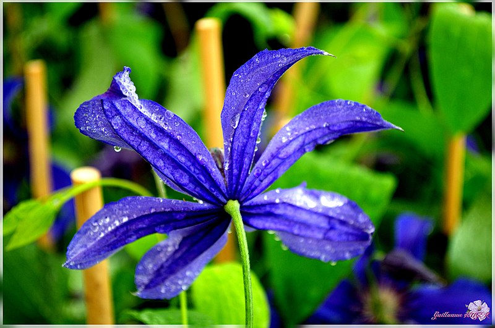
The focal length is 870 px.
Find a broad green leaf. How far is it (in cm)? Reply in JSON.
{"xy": [342, 181], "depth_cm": 29.5}
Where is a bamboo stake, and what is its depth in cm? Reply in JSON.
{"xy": [213, 97], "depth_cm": 31.0}
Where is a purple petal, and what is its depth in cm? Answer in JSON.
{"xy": [309, 138], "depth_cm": 22.4}
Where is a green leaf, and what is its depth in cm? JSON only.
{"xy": [473, 243], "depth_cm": 33.0}
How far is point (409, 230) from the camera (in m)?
0.335
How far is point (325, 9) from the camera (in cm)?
48.2
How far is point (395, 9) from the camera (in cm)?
44.2
